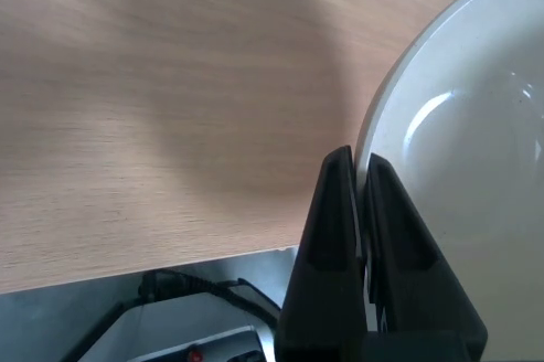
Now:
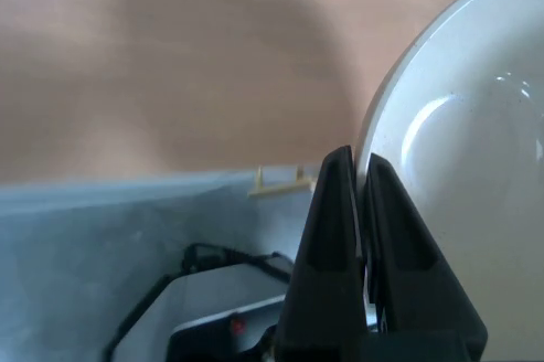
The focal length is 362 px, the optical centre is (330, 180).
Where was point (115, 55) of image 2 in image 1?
[39, 157]
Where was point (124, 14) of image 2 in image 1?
[56, 105]
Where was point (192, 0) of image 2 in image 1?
[145, 82]
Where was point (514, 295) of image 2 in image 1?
out of view
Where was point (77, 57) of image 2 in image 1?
out of view
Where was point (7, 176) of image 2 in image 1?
out of view
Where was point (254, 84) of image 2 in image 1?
[213, 177]
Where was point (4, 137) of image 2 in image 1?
out of view
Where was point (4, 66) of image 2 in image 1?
out of view
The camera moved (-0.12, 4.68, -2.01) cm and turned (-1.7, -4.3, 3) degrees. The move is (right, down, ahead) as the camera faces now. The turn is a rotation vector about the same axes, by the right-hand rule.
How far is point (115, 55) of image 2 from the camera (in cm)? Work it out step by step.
In image 1: (39, 157)
Lens distortion: small
Corrected for the turn = (39, 157) rotated by (1.7, 4.3, -3) degrees = (80, 162)
Parallax in y = 162 - 55 = 107 px
Pixels from centre = 162 - 180 = -18 px
Depth = (focal length * move down - pixels from centre * move ahead) / parallax = (362 * 4.68 - (-18) * (-2.01)) / 107 = (1694.16 - 36.18) / 107 = 1657.98 / 107 = 15.5 cm
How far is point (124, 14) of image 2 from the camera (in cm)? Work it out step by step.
In image 1: (56, 105)
Lens distortion: small
Corrected for the turn = (56, 105) rotated by (1.7, 4.3, -3) degrees = (92, 111)
Parallax in y = 111 - 14 = 97 px
Pixels from centre = 111 - 180 = -69 px
Depth = (focal length * move down - pixels from centre * move ahead) / parallax = (362 * 4.68 - (-69) * (-2.01)) / 97 = (1694.16 - 138.69) / 97 = 1555.47 / 97 = 16.0 cm
